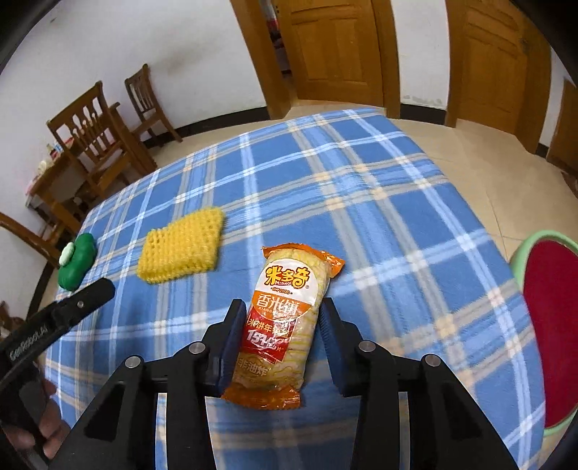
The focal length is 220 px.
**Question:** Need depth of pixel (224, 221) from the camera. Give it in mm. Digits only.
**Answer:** 192

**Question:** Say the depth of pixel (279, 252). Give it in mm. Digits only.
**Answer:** 130

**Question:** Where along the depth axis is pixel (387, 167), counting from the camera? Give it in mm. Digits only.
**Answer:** 182

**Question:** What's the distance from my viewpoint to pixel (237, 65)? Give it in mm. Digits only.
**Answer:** 1199

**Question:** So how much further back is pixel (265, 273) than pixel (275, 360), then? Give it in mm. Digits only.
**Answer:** 31

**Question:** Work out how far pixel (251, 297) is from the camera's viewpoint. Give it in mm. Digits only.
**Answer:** 144

